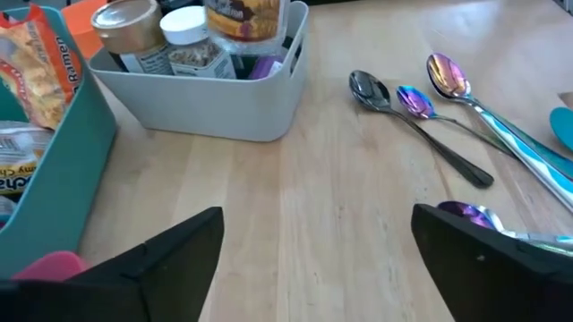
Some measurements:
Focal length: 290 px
Operator: In the actual world, point column 496, row 163 is how far from point column 538, row 38? I need it in cm. Roughly is fine. Use a full sentence.
Robot: Point column 538, row 38 lies at a distance from point column 496, row 163 of about 22 centimeters.
Operator: please estimate depth for point column 154, row 286
I need it in cm. Roughly is fine. Use a full sentence.
Robot: Point column 154, row 286 is at a depth of 6 centimeters.
Operator: Quick one: depth of point column 29, row 49? I need it in cm. Roughly is fine. Use a full sentence.
Robot: Along the camera's viewing axis, point column 29, row 49 is 23 centimeters out.
Operator: Could you figure out which of point column 344, row 142 and point column 415, row 60 is farther away? Use a full sentence.
Robot: Measured from the camera, the farther of point column 344, row 142 and point column 415, row 60 is point column 415, row 60.
Operator: Depth-wise, point column 538, row 38 or point column 206, row 60: which comes first? Use a full sentence.
Robot: Between point column 538, row 38 and point column 206, row 60, the one that comes first in depth is point column 206, row 60.
